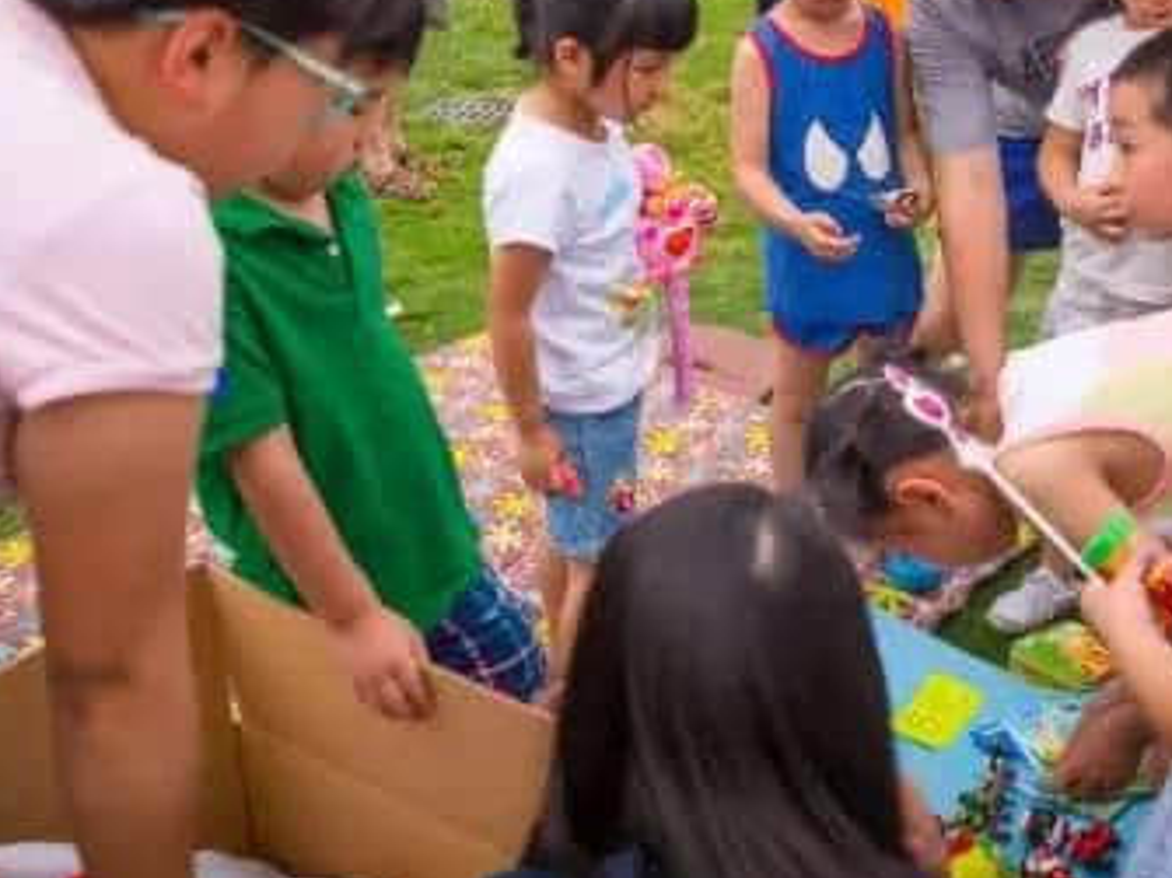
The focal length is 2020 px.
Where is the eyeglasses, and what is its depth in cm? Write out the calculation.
Position in the image: (299, 61)
Edges: (141, 12), (376, 96)
Size in pixels = √((376 − 141)² + (96 − 12)²) = 250 px
Real size ≈ 13.0 cm
Depth = focal length × real size / size in pixels = 2020 × 13.0 / 250 = 105.0 cm
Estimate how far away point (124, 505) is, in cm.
92.8
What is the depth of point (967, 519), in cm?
133.8
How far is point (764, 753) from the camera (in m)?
0.938
